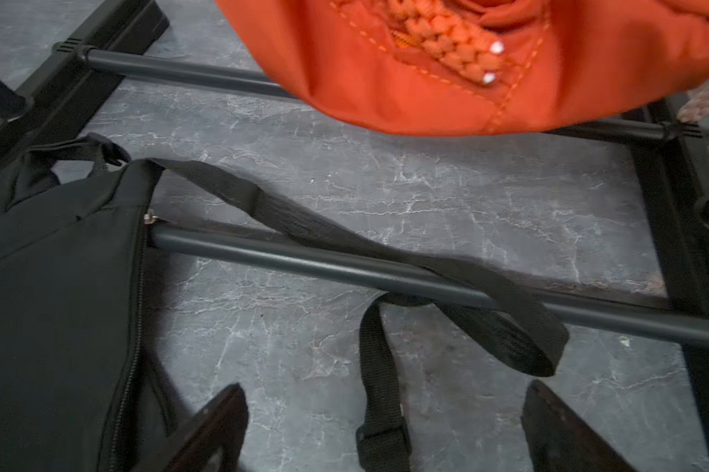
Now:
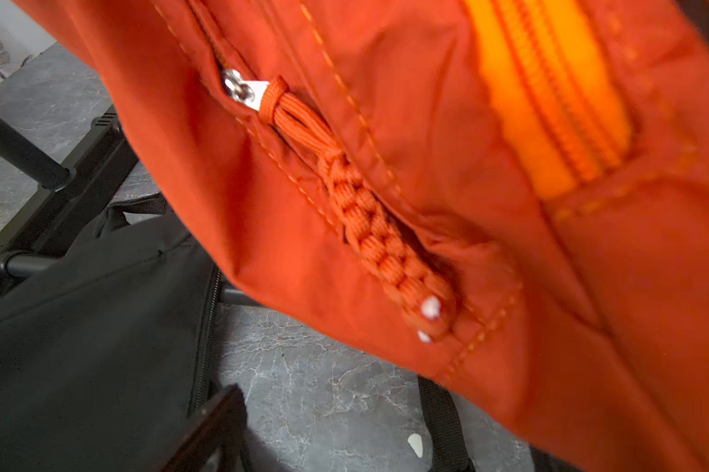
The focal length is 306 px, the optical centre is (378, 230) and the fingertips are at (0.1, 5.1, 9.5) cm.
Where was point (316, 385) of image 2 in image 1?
[296, 348]
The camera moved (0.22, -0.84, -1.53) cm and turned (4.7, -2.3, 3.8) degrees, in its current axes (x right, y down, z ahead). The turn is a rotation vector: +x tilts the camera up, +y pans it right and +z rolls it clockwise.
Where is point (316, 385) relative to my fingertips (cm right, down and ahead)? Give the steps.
Same point in image 1: (296, 348)
Lens distortion: small
With the camera's turn undone = (296, 348) rotated by (-4.7, 2.3, -3.8) degrees = (315, 382)
Shift in y = 382 - 385 = -3 px, too small to triangulate
Estimated depth ≈ 22.1 cm
Right of the camera ≈ -4.5 cm
Down from the camera ≈ 10.5 cm
From the fingertips = (right, down, depth) - fingertips = (-4.5, 10.5, 22.1) - (0.1, 5.1, 9.5) = (-4.6, 5.4, 12.6) cm
If I closed now, would that point be between the fingertips? no
